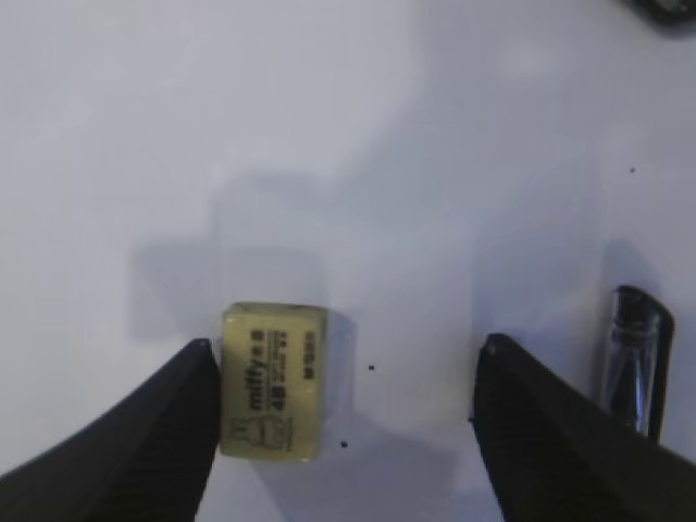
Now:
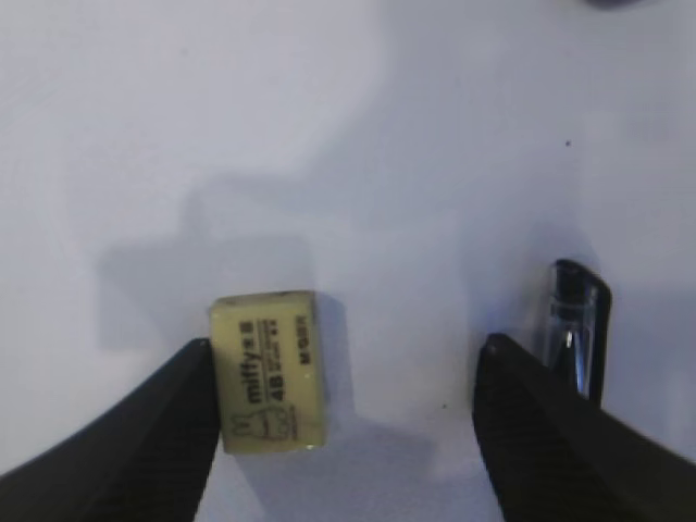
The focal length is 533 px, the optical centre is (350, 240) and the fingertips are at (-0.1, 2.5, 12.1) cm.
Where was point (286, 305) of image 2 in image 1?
[298, 319]
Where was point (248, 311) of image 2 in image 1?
[261, 320]
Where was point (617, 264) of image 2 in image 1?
[682, 292]
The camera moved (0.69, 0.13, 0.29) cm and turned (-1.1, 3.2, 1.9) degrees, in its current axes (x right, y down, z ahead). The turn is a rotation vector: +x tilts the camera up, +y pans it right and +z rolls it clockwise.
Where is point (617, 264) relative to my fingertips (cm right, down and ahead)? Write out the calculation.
Match in image 1: (682, 292)
Lens distortion: small
Without the rotation = (682, 292) rotated by (1.1, -3.2, -1.9) degrees = (643, 270)
Parallax in x = 643 − 617 = 26 px
Pixels from centre = 643 − 350 = 293 px
Depth = (focal length × move right − pixels from centre × move ahead) / parallax = (533 × 0.69 − 293 × 0.29) / 26 = (367.77 − 84.97) / 26 = 282.8 / 26 = 10.9 cm
Right of the camera = (x − centre x) × depth / focal length = (617 − 350) × 10.9 / 533 = 5.5 cm
Down from the camera = (y − centre y) × depth / focal length = (264 − 240) × 10.9 / 533 = 0.5 cm
From the fingertips = (right, down, depth) − fingertips = (5.5, 0.5, 10.9) − (-0.1, 2.5, 12.1) = (5.6, -2.0, -1.2) cm
If I closed now, would that point be between the fingertips? no
